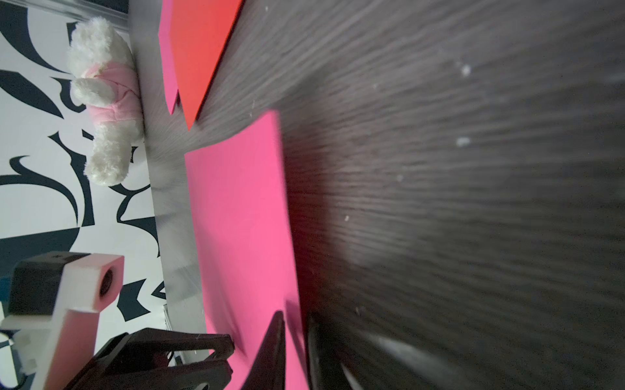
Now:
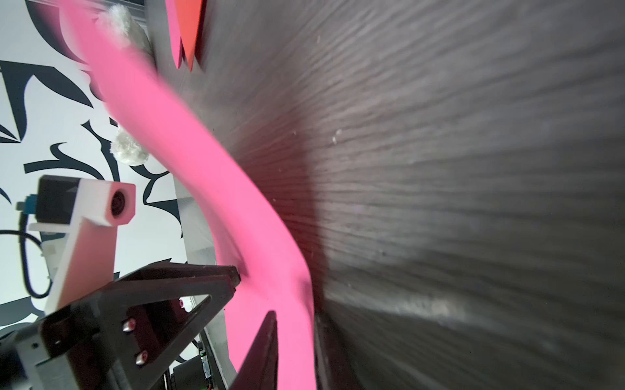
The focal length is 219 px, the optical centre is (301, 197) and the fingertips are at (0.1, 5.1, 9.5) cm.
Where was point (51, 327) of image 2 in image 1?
out of view
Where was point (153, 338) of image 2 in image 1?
out of view
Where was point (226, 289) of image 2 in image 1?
[224, 375]
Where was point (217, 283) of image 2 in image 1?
[215, 370]
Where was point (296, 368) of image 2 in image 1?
out of view
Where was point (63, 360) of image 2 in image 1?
out of view
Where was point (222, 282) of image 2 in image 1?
[220, 368]
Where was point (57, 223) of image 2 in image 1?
[35, 315]
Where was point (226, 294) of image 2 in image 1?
[224, 380]
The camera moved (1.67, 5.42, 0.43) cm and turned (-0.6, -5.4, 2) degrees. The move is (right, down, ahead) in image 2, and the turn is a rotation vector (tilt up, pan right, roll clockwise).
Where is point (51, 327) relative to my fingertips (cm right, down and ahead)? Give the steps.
In image 1: out of view, so can't triangulate
Depth ≈ 12.4 cm
Right of the camera ≈ -14.3 cm
Down from the camera ≈ 7.0 cm
Offset = (right, down, depth) − fingertips = (-14.3, 7.0, 12.4) − (0.1, 5.1, 9.5) = (-14.4, 1.9, 2.9) cm
Would closing now pinch that exact spot? no
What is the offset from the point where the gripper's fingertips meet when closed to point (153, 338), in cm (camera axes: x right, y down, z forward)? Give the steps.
In image 1: out of view, so can't triangulate
Depth ≈ 14.3 cm
Right of the camera ≈ -9.7 cm
Down from the camera ≈ 8.6 cm
Offset = (right, down, depth) − fingertips = (-9.7, 8.6, 14.3) − (0.1, 5.1, 9.5) = (-9.8, 3.5, 4.8) cm
Would closing now pinch that exact spot? no
